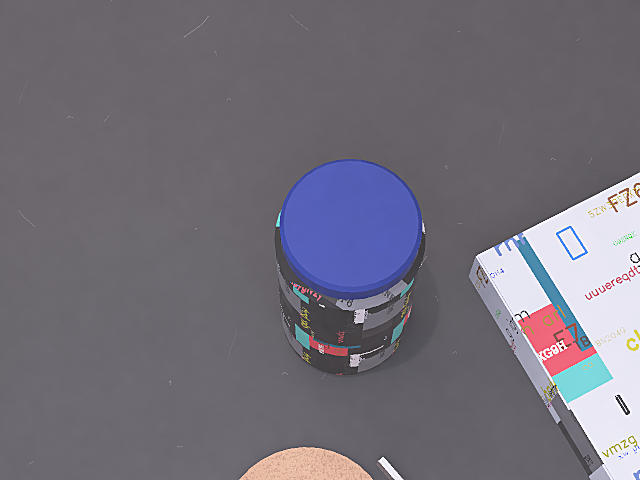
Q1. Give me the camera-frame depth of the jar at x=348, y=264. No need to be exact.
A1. 22 inches

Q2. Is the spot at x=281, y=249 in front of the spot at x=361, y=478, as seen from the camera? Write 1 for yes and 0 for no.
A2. 1

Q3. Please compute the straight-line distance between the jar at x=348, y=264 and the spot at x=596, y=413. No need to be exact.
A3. 7 inches

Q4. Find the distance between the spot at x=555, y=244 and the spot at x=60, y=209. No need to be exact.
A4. 11 inches

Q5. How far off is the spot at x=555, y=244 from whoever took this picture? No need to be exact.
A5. 27 inches

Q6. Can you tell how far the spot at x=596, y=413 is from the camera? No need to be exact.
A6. 26 inches

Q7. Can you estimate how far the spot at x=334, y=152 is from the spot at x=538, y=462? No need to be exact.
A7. 8 inches

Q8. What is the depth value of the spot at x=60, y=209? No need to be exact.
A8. 29 inches

